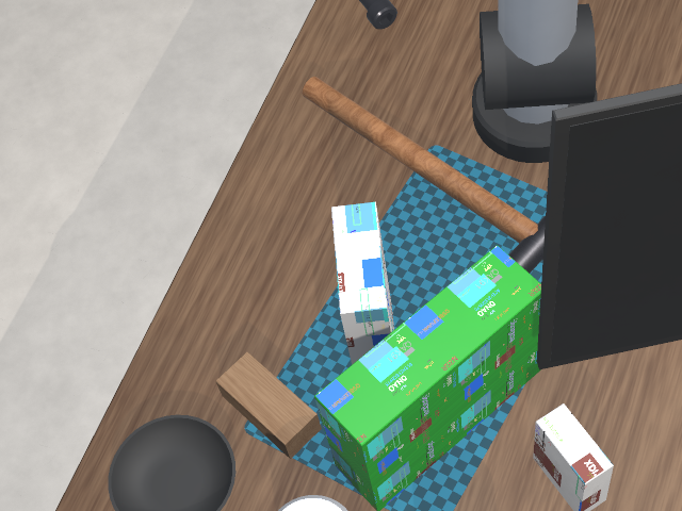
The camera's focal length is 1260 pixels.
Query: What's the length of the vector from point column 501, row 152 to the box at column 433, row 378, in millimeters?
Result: Around 357 mm, point to point.
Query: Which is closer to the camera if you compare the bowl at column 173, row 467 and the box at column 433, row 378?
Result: Should be the box.
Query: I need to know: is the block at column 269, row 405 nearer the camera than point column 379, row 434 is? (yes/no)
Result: No
